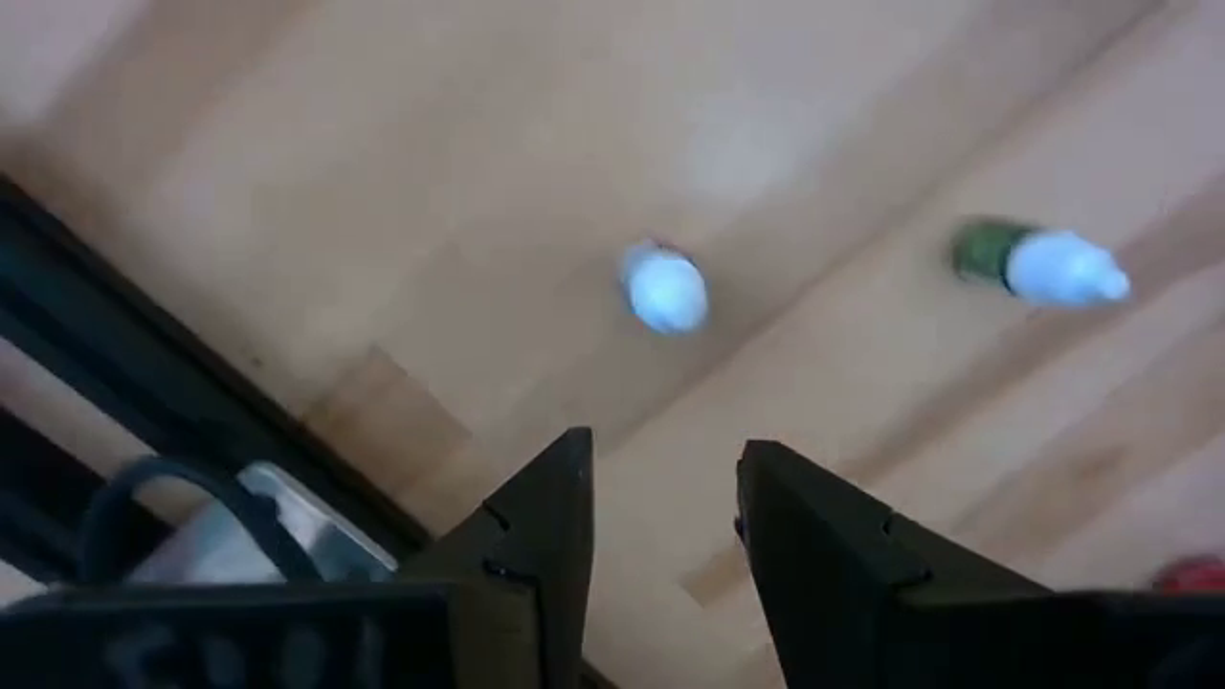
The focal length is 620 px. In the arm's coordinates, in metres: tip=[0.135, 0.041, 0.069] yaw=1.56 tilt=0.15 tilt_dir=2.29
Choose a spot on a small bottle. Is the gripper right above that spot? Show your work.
Small bottle: pixel (1047, 266)
Where the gripper would land: (624, 352)
Error right in the picture ≈ 0.101 m
Error up in the picture ≈ 0.027 m
Picture right, in the arm's axes = (cos(yaw), sin(yaw)) = (cos(1.56), sin(1.56)) = (0.011, 1.000)
Picture up, in the arm's axes = (-sin(yaw), cos(yaw)) = (-1.000, 0.011)
Move = error right × picture right + error up × picture up = 0.101 × (0.011, 1.000) + 0.027 × (-1.000, 0.011) = (-0.026, 0.101) m
Target = tip + move = (0.135, 0.041) + (-0.026, 0.101) = (0.109, 0.142) m
Distance to move = √((-0.026)² + 0.101²) = 0.104 m
Lined up (within 0.02 m)? 0.104 ≥ 0.02, so no
